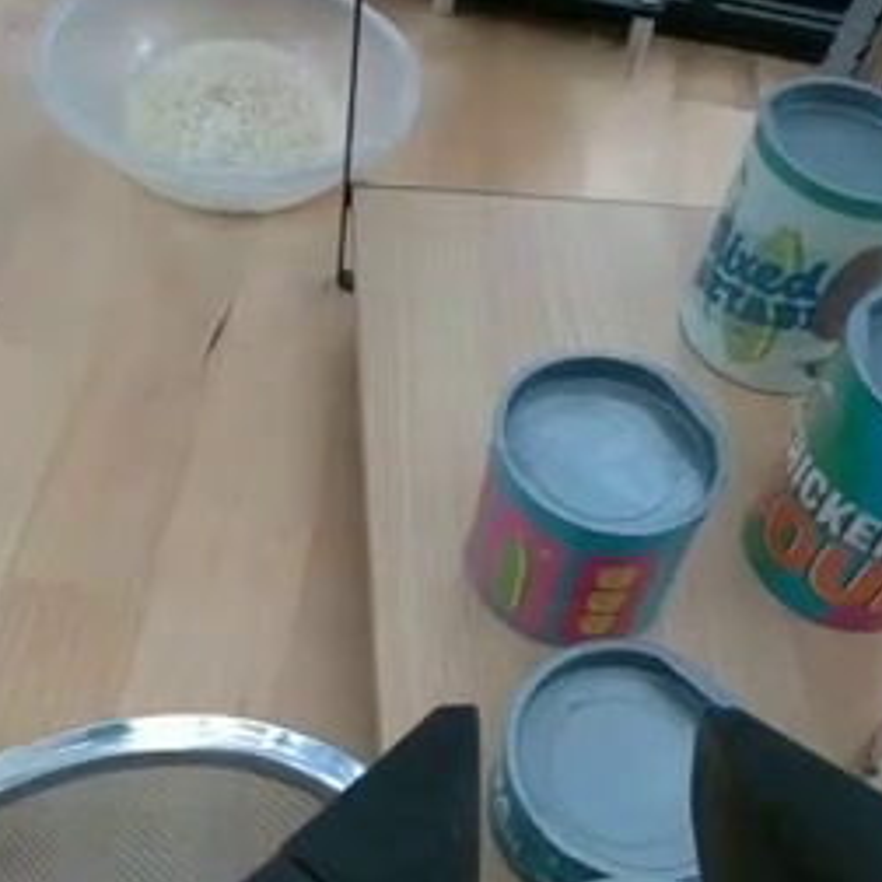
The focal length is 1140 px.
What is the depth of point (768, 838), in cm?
8.4
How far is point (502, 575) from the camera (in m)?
0.327
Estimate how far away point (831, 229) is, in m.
0.354
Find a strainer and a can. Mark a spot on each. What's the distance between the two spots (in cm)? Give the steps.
Strainer: at (71, 848), depth ≈ 30.2 cm
Can: at (607, 456), depth ≈ 31.8 cm
Offset in the image plane ≈ 17.9 cm
Depth offset = 31.8 − 30.2 = 1.6 cm
Straight-line distance = √(offset in the image plane² + depth offset²) = √(17.9² + 1.6²) = 18.0 cm
